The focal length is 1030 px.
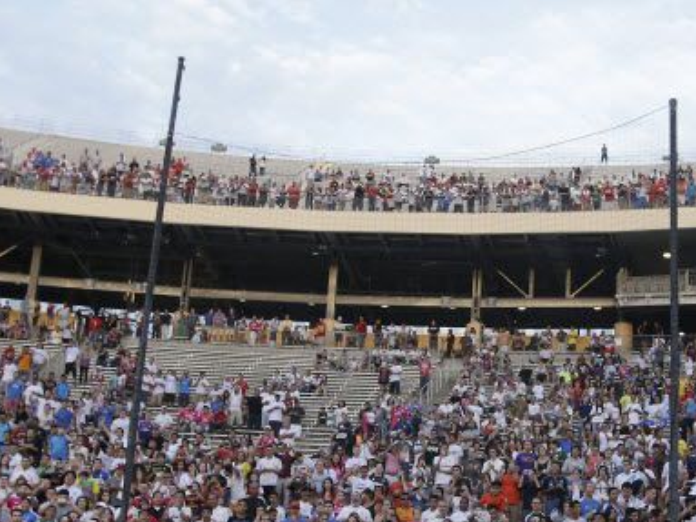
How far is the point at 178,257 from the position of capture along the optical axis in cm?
4246

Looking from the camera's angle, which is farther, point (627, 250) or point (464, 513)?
point (627, 250)

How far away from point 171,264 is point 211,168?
618 centimetres

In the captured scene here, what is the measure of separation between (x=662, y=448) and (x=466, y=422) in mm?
6411

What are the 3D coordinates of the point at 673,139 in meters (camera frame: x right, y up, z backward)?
(4.72, 1.76, -14.66)

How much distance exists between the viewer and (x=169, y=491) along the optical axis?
2174cm

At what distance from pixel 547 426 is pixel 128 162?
2634 centimetres

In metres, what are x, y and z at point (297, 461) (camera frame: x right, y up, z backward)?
(-1.14, -4.65, -23.73)

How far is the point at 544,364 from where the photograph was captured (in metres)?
31.6

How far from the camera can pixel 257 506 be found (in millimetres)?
20657

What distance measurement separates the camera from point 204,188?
132ft

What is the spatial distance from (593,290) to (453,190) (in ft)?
22.9

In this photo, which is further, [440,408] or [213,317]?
[213,317]

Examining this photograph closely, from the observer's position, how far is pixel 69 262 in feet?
144

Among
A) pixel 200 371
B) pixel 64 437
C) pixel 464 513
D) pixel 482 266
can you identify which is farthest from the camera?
pixel 482 266

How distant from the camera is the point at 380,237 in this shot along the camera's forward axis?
3867 centimetres

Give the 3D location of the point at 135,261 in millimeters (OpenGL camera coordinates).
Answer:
(-8405, -145, -43159)

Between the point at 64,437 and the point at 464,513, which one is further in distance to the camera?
the point at 64,437

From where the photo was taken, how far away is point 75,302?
44.0 meters

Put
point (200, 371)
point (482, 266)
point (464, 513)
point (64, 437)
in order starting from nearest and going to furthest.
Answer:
point (464, 513) < point (64, 437) < point (200, 371) < point (482, 266)

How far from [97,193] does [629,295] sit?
19831 millimetres

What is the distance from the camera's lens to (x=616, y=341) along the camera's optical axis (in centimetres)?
3566

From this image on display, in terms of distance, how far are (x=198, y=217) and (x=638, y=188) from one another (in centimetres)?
1596
